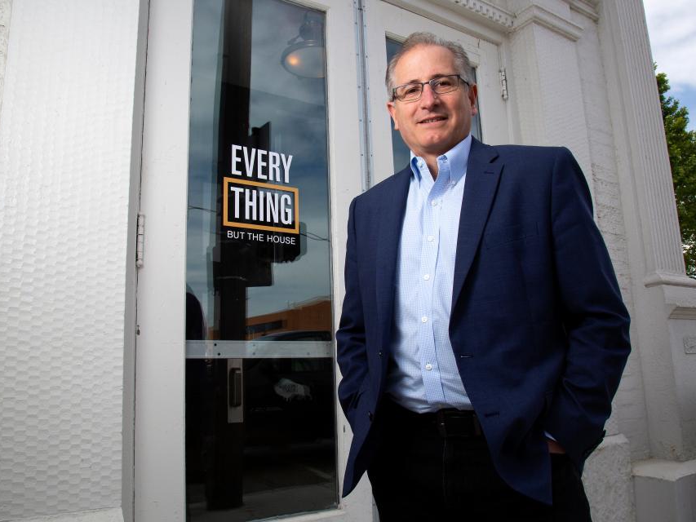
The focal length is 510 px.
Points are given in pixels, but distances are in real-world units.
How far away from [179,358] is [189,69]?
1.42m

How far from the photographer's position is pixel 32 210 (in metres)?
1.88

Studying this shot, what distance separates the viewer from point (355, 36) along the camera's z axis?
124 inches

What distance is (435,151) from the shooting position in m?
1.66

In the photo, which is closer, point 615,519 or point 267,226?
point 267,226

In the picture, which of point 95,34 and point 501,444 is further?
point 95,34

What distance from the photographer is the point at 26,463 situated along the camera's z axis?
1.74 metres

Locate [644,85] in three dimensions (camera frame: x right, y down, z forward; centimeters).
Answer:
(242, -144, 427)

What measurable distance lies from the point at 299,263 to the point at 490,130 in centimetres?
181

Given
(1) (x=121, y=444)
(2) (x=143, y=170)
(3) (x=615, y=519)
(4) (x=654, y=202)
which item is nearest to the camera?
(1) (x=121, y=444)

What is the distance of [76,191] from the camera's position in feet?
6.44

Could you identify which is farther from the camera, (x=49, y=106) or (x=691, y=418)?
(x=691, y=418)

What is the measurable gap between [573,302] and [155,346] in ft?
5.47

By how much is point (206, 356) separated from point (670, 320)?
10.7 feet

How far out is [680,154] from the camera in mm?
16547

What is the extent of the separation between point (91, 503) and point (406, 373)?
1256 mm

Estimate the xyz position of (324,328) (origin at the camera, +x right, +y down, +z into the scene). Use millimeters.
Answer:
(-126, 356, 2704)

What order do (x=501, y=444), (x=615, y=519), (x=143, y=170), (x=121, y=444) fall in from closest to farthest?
(x=501, y=444) → (x=121, y=444) → (x=143, y=170) → (x=615, y=519)

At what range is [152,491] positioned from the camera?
82.0 inches

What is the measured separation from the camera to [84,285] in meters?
1.92

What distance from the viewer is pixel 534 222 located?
144 centimetres

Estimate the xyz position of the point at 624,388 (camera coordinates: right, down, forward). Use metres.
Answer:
(1.93, 0.89, 3.65)

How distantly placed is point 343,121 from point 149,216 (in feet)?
4.17
